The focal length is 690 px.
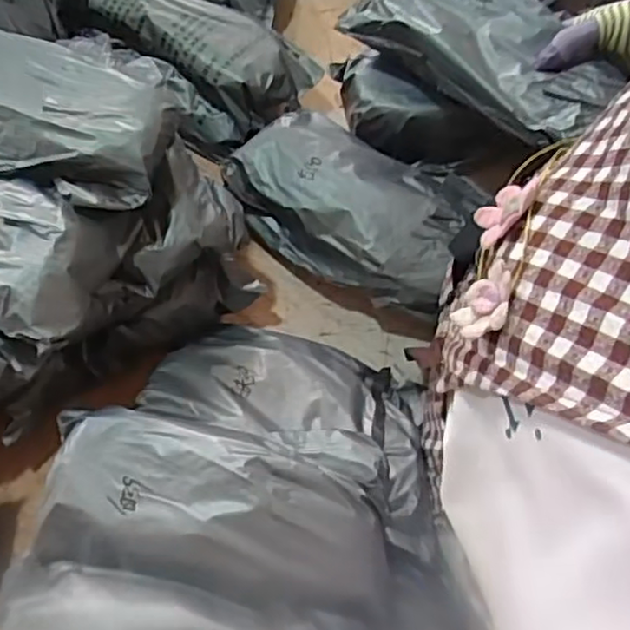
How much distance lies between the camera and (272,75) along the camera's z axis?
0.703 m

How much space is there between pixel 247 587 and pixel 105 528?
0.367 ft

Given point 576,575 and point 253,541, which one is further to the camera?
point 253,541

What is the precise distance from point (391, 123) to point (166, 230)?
267 mm

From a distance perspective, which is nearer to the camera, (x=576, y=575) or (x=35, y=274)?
(x=576, y=575)

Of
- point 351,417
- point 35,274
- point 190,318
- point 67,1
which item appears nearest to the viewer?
point 35,274

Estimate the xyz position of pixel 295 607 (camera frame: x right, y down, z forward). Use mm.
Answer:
(-14, 206, 489)

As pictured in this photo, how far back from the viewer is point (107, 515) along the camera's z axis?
498 mm

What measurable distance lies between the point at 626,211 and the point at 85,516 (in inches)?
16.14

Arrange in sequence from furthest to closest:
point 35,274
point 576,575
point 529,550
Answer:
point 35,274, point 529,550, point 576,575

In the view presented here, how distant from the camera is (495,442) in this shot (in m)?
0.332

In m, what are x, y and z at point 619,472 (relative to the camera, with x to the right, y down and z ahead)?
(0.105, 0.054, 0.243)

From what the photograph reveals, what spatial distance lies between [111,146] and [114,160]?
1.0cm

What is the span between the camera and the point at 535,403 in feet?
0.957

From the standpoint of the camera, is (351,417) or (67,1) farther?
(67,1)

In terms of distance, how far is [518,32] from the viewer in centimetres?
61.0

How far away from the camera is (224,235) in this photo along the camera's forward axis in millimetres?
592

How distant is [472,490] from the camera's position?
1.174 ft

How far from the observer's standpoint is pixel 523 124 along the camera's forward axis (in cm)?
58.5

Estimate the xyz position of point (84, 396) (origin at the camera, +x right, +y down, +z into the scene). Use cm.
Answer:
(-22.0, 7.7, 65.1)

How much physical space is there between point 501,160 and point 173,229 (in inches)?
14.31

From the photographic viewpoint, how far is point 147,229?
0.565 metres

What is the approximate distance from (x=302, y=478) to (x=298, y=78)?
429 millimetres
